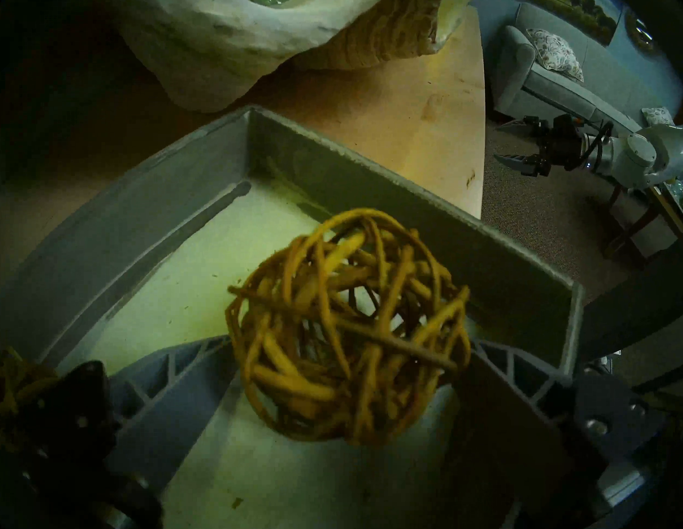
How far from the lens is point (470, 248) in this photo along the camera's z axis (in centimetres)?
12.1

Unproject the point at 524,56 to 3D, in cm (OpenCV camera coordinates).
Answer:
(121.8, -138.7, 141.3)

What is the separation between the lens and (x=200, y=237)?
0.494ft

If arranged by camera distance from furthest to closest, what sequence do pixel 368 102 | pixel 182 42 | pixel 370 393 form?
pixel 368 102
pixel 182 42
pixel 370 393

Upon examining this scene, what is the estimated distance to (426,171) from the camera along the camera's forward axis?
21.1 cm

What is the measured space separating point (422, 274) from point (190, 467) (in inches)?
4.74

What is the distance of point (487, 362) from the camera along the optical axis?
7.5 cm

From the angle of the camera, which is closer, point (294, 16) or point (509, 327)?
point (294, 16)

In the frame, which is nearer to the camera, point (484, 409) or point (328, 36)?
point (484, 409)

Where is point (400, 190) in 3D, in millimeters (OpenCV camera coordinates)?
(29, -35, 125)

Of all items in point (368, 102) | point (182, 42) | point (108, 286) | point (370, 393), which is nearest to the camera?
point (370, 393)

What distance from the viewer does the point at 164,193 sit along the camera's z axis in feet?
0.420

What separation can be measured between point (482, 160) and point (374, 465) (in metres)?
0.252

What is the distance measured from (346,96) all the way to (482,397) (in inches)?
11.21

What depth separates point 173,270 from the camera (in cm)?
13.8

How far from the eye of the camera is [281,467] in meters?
0.099

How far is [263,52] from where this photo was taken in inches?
4.30

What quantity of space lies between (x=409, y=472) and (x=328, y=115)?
0.270 m

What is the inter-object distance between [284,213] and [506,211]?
1.519 meters

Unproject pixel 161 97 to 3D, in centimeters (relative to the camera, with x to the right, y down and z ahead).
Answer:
(-18.6, -17.2, 23.3)

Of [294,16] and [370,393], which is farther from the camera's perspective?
[294,16]

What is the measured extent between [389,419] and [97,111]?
374 millimetres

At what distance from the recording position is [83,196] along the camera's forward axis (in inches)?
6.38
